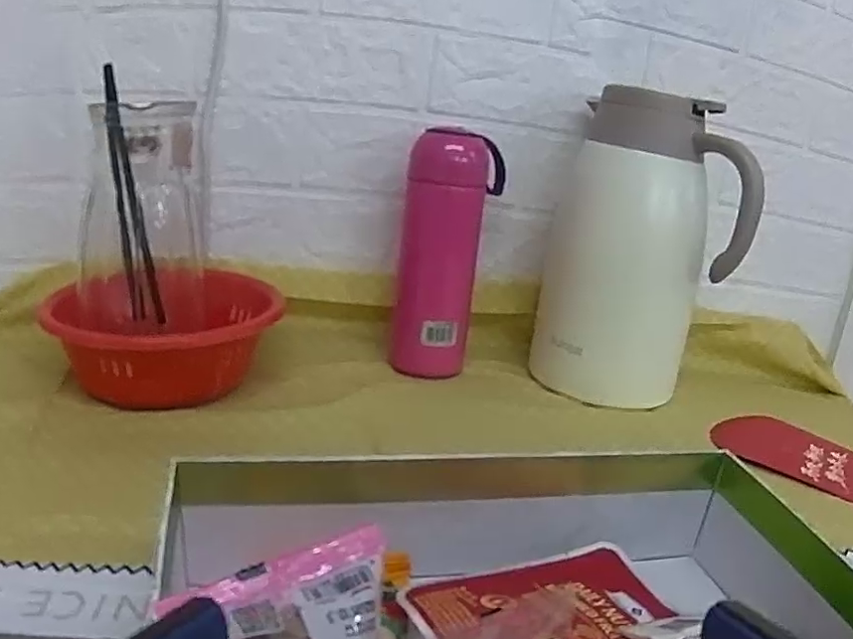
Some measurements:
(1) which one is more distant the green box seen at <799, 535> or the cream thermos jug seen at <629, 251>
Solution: cream thermos jug
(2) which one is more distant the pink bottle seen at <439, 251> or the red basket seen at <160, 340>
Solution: pink bottle
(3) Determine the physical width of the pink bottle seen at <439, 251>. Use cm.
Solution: 6.2
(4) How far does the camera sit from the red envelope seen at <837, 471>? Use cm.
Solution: 53.9
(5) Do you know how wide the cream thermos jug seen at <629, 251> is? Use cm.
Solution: 15.1
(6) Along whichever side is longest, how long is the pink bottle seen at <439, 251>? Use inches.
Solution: 7.9
